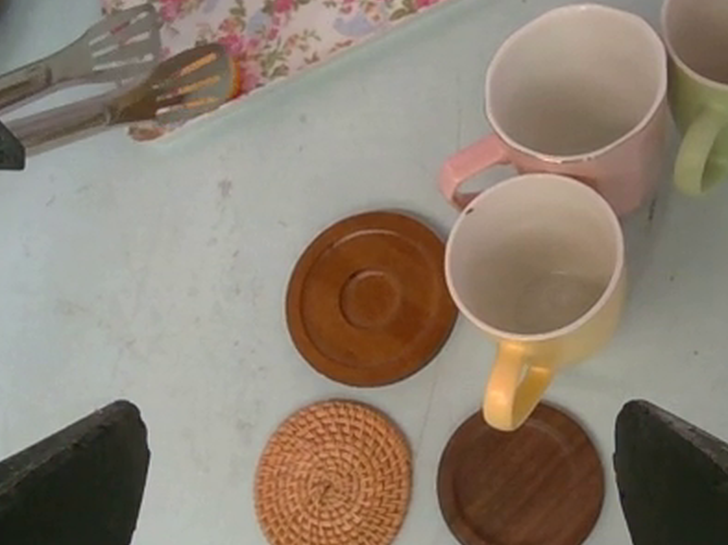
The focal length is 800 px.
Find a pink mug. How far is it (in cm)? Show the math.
Position in the image: (577, 71)
Edge pixels: (485, 103), (666, 113)
Apparent size = sqrt((666 - 485)^2 + (113 - 103)^2) = 181 px
True size ≈ 8.3 cm
Depth = focal length * true size / apparent size = 800 * 8.3 / 181 = 36.7 cm
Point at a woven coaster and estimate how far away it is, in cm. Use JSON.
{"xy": [331, 481], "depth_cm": 46.4}
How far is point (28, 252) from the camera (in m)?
0.598
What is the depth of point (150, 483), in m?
0.509
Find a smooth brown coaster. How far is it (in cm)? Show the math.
Position in the image: (370, 305)
Edge pixels: (351, 218), (385, 382)
Apparent size = sqrt((385 - 351)^2 + (382 - 218)^2) = 167 px
True size ≈ 10.7 cm
Depth = focal length * true size / apparent size = 800 * 10.7 / 167 = 51.3 cm
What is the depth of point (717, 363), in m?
0.417
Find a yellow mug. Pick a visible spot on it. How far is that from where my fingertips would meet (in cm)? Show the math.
Where the fingertips would meet: at (376, 417), depth ≈ 14.9 cm
Yellow mug: at (533, 250), depth ≈ 41.6 cm
Forward = object depth - fingertip depth = 41.6 - 14.9 = 26.7 cm
Right of the fingertips ≈ 8.0 cm
Down from the fingertips ≈ -5.5 cm
Total distance = sqrt(forward^2 + right^2 + down^2) = sqrt(26.7^2 + 8.0^2 + (-5.5)^2) = 28.4 cm
